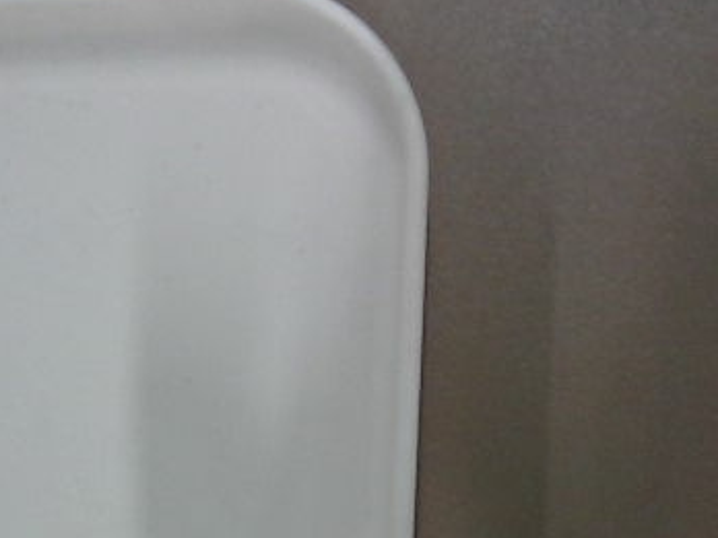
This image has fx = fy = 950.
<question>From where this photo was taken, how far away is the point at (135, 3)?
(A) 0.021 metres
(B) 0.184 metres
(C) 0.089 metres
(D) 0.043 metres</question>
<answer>(B)</answer>
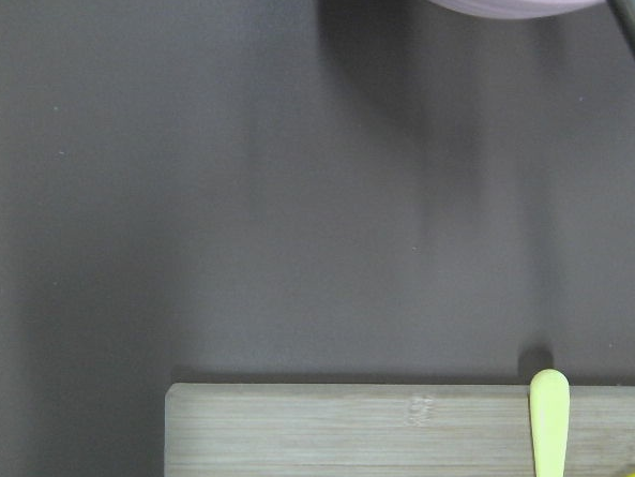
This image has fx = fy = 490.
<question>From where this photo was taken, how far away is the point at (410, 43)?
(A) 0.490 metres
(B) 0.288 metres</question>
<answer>(B)</answer>
